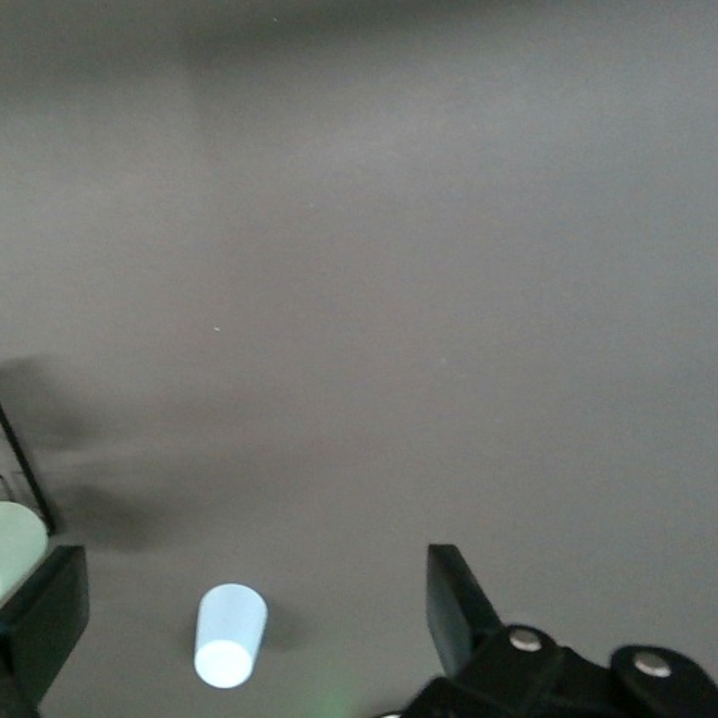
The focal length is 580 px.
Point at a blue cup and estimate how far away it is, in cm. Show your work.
Pixel: (231, 633)
Edges: (222, 689), (237, 584)
Apparent size = sqrt((237 - 222)^2 + (689 - 584)^2) = 106 px
True size ≈ 10.7 cm
Depth = focal length * true size / apparent size = 580 * 10.7 / 106 = 58.5 cm
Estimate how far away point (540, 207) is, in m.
0.55
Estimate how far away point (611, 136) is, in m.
0.53
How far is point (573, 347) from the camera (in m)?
0.58
